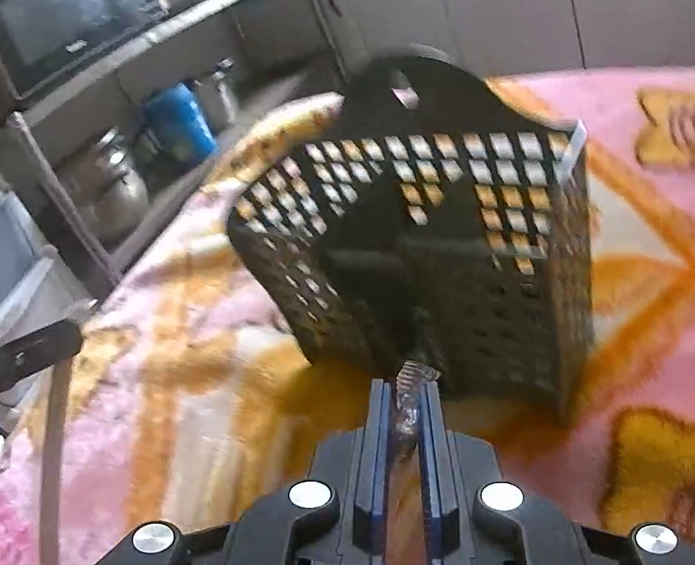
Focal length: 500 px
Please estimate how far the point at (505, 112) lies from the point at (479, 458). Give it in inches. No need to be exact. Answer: 7 in
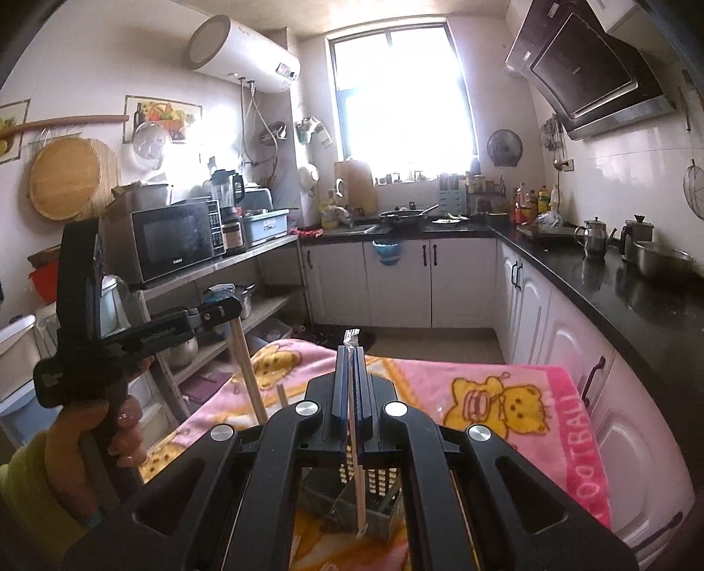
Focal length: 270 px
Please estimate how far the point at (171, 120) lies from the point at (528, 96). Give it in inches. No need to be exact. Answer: 98 in
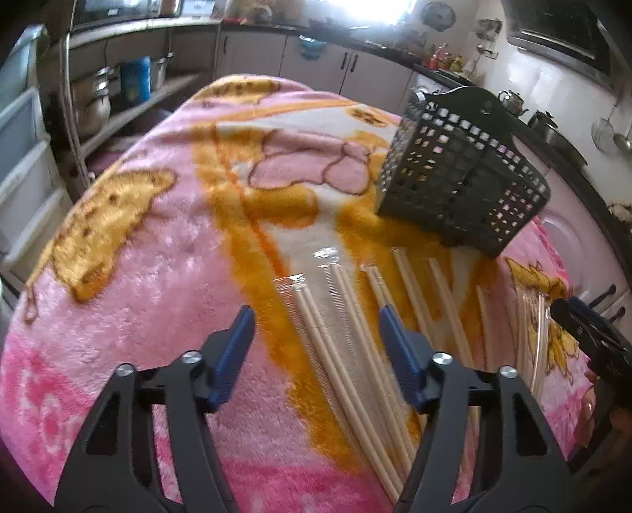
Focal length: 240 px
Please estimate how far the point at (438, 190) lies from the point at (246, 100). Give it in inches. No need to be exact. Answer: 14 in
